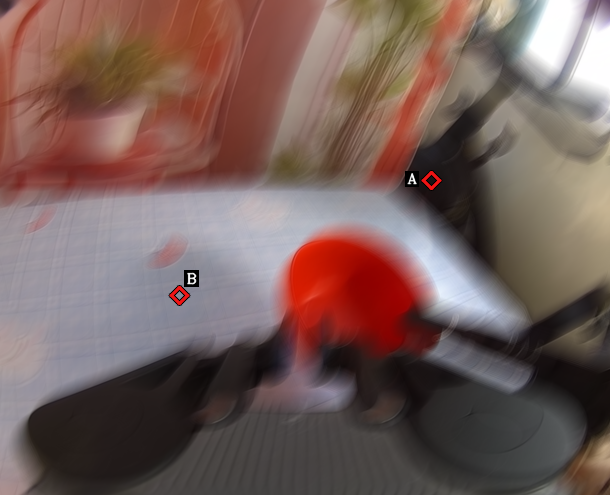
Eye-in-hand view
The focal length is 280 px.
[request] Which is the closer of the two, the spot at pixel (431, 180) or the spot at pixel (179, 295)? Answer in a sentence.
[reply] That's the spot at pixel (179, 295).
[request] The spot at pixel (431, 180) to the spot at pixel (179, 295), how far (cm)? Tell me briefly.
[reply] Looks like 76.8 cm.
